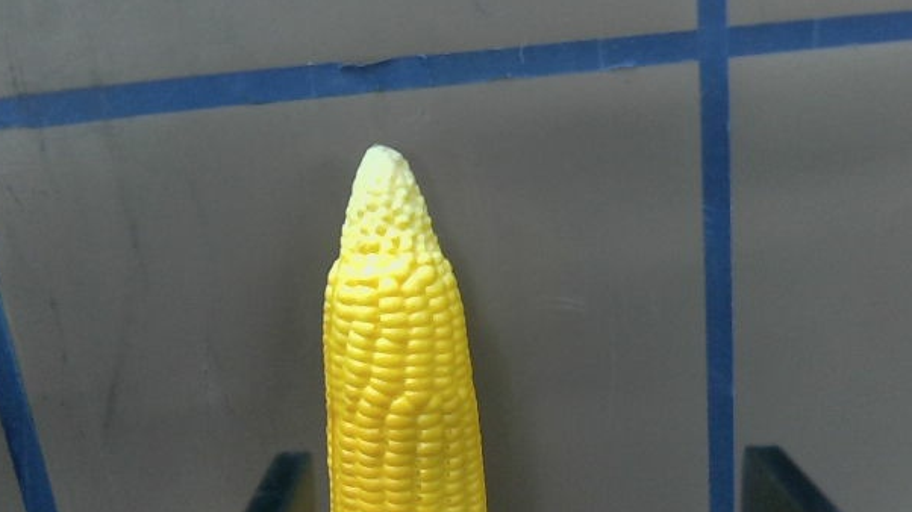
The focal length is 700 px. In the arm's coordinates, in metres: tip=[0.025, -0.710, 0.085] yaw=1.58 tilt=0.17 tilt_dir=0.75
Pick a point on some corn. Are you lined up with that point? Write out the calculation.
Corn: pixel (408, 500)
Spot straight below the gripper: (477, 331)
Gap right in the picture ≈ -0.025 m
Gap up in the picture ≈ -0.030 m
Picture right, in the arm's axes = (cos(yaw), sin(yaw)) = (cos(1.58), sin(1.58)) = (-0.009, 1.000)
Picture up, in the arm's axes = (-sin(yaw), cos(yaw)) = (-1.000, -0.009)
Move = gap right × picture right + gap up × picture up = -0.025 × (-0.009, 1.000) + (-0.030) × (-1.000, -0.009) = (0.030, -0.025) m
Goal = tip + move = (0.025, -0.710) + (0.030, -0.025) = (0.055, -0.735) m
Distance to move = √(0.030² + (-0.025)²) = 0.039 m
Lined up (within 0.02 m)? 0.039 ≥ 0.02, so no
